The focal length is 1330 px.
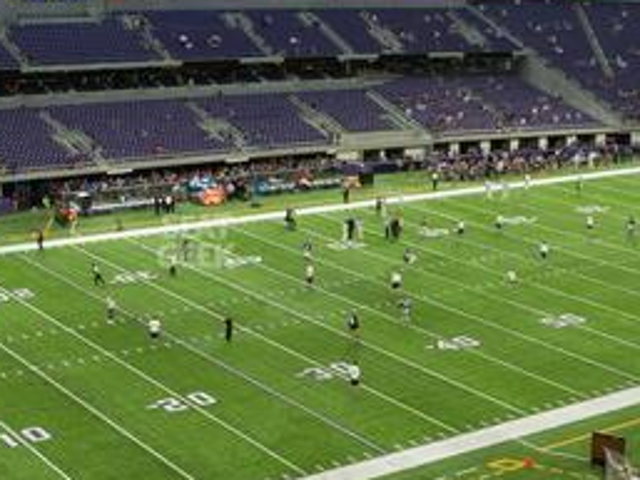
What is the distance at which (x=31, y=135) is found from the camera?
56053 millimetres

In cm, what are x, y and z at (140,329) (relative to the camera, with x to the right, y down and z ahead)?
(-485, 246, 3679)

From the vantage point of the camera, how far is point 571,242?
46.7m

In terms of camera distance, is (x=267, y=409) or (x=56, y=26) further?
(x=56, y=26)

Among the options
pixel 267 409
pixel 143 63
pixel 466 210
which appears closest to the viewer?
pixel 267 409

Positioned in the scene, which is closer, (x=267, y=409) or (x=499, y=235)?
(x=267, y=409)

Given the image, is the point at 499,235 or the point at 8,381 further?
the point at 499,235

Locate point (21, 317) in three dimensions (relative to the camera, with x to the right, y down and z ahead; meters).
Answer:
(-8.31, 2.18, 38.10)

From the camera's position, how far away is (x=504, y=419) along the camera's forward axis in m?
30.1

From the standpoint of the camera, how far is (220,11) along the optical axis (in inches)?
2678

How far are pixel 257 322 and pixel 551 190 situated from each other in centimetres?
2261

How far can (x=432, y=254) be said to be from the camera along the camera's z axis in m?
44.7

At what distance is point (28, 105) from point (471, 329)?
29056 millimetres

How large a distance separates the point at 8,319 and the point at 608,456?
18.7 metres

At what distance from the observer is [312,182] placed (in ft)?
187

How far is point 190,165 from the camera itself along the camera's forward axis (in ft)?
188

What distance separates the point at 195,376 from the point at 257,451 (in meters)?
4.97

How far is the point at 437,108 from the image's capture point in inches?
2590

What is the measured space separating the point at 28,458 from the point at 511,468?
10064 mm

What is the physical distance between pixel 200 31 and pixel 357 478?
41.9 m

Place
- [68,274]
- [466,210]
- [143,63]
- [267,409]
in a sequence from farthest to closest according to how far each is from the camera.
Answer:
[143,63] → [466,210] → [68,274] → [267,409]

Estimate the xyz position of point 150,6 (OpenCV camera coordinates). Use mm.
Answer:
(-8191, -11407, 66568)

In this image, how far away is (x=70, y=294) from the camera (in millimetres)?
40225
